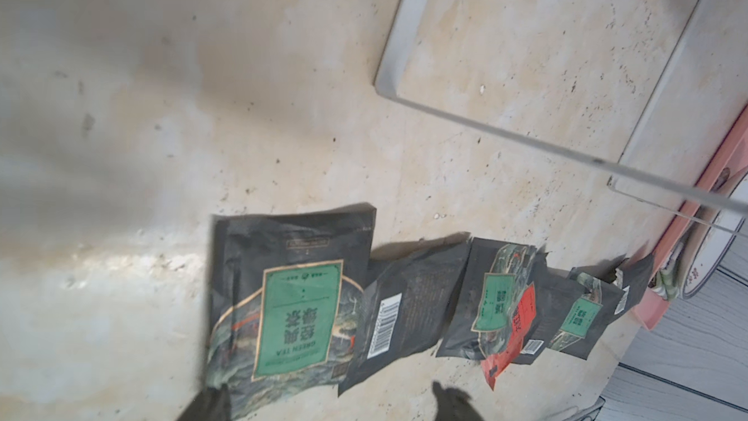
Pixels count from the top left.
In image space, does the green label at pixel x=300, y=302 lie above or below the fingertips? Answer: Above.
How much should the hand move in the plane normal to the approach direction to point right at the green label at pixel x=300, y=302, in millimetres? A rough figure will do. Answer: Left 8 mm, then down 27 mm.
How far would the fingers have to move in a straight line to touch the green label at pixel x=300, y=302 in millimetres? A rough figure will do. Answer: 68 mm.
